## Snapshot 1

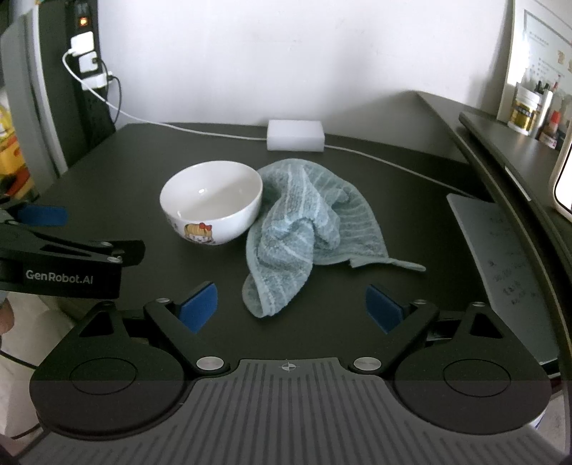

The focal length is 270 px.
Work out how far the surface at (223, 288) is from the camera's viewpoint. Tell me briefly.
259 millimeters from the camera.
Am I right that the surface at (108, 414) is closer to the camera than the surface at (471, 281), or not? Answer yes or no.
yes
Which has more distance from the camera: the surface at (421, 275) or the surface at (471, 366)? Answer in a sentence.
It's the surface at (421, 275).
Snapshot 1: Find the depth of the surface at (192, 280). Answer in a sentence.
It's roughly 262 millimeters from the lens.
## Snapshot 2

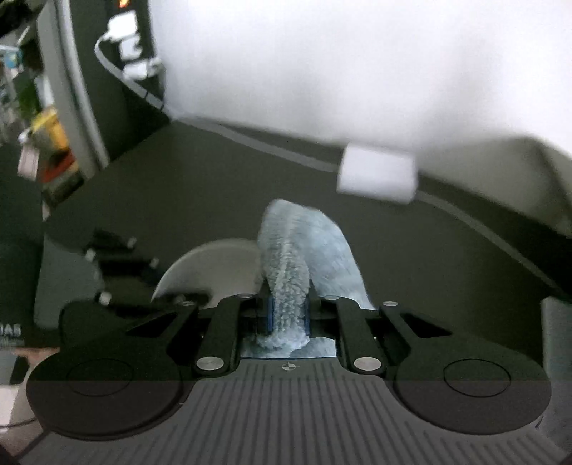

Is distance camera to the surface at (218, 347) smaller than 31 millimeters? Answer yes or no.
no
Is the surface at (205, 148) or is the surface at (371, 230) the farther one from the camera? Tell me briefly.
Farther: the surface at (205, 148)
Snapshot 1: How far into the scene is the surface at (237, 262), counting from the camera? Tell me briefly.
Maybe 287 millimeters.
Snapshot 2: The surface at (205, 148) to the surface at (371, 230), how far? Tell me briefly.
~382 millimeters
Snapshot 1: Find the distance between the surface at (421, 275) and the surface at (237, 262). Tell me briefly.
Roughly 207 millimeters in a straight line.
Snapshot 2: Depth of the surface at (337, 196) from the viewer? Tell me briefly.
Estimated at 367 millimeters.
